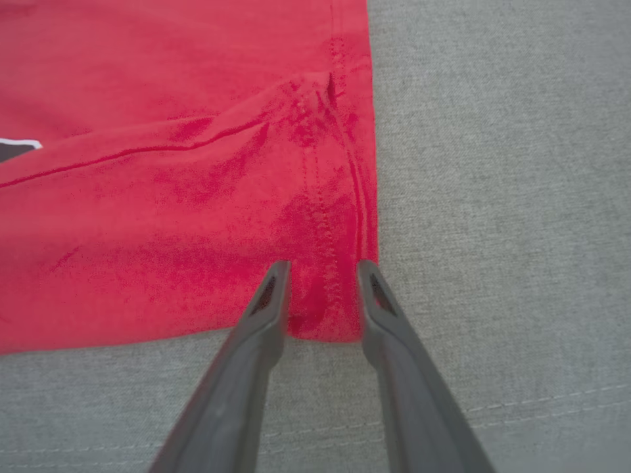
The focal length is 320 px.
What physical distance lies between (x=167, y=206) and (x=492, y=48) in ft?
0.53

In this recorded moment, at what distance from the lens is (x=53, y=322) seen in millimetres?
122

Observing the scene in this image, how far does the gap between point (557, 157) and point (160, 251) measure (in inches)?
6.31

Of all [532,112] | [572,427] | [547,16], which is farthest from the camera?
[547,16]

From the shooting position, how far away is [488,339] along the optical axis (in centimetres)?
11.4

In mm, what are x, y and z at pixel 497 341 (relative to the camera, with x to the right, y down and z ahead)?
(66, 38, 113)

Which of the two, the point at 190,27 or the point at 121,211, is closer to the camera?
the point at 121,211

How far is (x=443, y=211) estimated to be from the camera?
0.406ft

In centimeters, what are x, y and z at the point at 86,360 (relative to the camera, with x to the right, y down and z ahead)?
(-8.4, 4.6, 12.1)

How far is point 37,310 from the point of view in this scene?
4.85 inches

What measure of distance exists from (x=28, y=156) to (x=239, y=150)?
0.285 ft

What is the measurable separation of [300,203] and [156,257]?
56mm

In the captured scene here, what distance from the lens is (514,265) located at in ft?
0.39

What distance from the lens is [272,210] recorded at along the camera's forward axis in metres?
0.12

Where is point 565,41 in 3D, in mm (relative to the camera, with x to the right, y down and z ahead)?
(121, -95, 145)

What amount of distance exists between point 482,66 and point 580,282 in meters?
0.10

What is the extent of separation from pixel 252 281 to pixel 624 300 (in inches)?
5.43

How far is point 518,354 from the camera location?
0.11 meters

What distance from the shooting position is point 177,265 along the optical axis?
122mm

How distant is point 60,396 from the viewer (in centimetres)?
11.9

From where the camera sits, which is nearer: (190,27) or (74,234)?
(74,234)

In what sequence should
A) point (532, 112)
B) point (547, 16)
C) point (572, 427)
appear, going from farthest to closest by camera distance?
point (547, 16) > point (532, 112) > point (572, 427)

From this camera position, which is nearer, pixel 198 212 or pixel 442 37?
pixel 198 212
